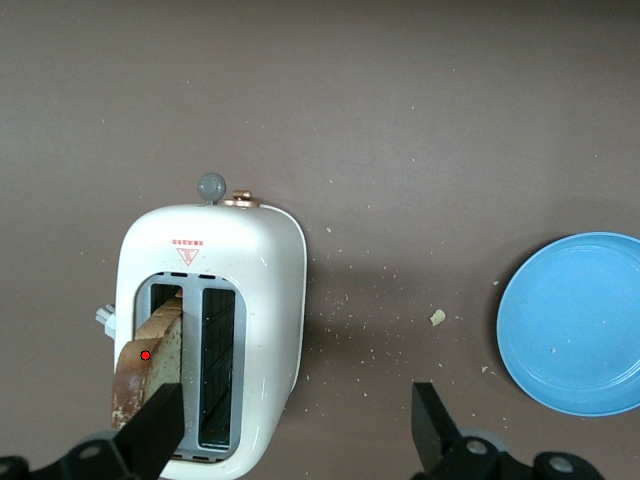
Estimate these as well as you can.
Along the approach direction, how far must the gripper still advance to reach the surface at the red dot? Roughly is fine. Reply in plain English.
Approximately 83 millimetres.
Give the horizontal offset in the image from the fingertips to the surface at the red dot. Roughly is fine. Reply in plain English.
I'd say 105 millimetres to the left.
